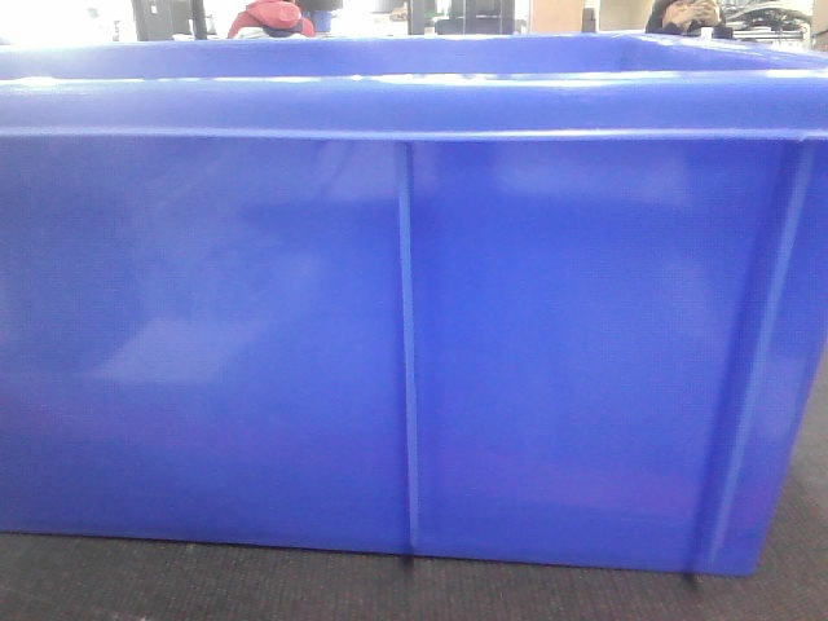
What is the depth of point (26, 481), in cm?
24.2
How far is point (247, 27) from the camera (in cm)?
329.0
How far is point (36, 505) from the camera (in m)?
0.246
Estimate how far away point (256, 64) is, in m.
0.487
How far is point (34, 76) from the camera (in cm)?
49.7
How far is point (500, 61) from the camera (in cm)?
46.8
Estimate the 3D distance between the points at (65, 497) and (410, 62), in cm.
37.0
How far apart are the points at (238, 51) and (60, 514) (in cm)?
36.4
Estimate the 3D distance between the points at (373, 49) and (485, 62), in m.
0.084
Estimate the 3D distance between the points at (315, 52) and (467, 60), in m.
0.115
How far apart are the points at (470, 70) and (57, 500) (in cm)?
38.3
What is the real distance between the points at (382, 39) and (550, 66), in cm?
12.6
